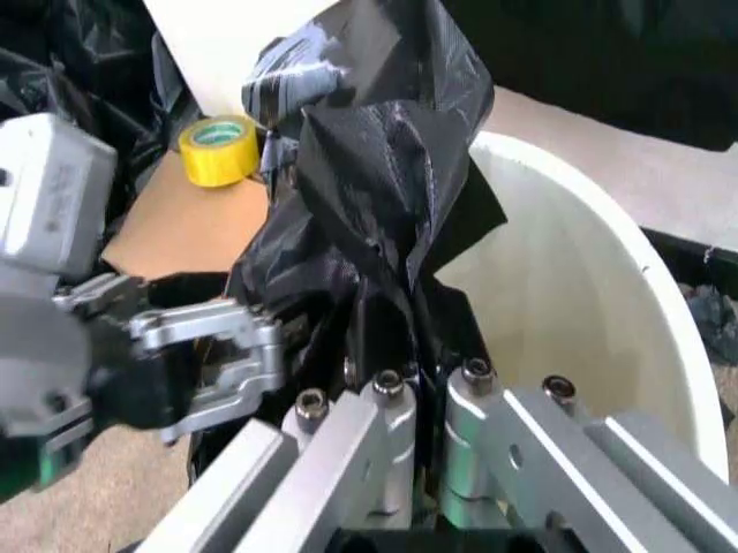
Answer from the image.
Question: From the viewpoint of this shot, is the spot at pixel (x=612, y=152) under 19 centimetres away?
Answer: No.

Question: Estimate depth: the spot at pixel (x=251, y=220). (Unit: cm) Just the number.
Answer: 57.7

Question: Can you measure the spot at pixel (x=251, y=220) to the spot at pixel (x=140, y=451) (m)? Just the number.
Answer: 0.294

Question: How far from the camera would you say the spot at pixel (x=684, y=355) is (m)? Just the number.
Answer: 0.163

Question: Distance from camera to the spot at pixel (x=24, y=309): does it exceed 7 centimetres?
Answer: Yes.

